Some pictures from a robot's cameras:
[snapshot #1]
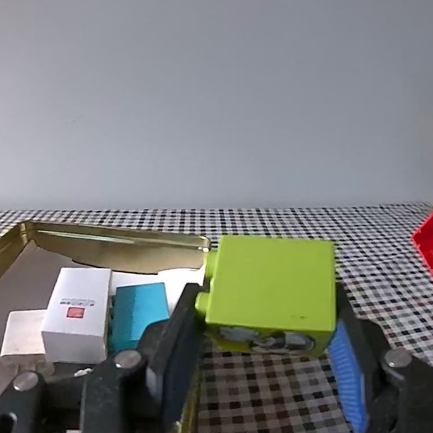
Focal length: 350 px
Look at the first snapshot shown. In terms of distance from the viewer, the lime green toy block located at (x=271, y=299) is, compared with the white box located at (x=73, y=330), closer.
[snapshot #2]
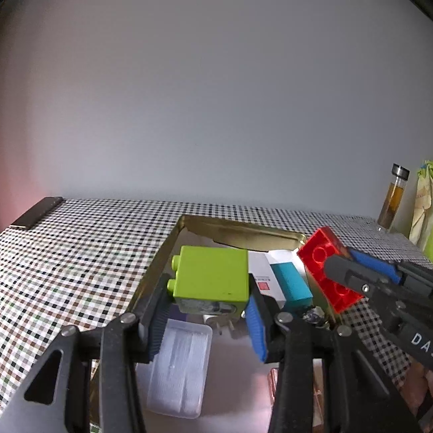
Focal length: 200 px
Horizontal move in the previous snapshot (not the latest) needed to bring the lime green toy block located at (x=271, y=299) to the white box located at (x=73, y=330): left.
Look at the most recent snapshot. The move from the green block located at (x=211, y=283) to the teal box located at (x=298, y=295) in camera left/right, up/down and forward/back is 9.8 centimeters right, 4.6 centimeters down and 9.7 centimeters forward.
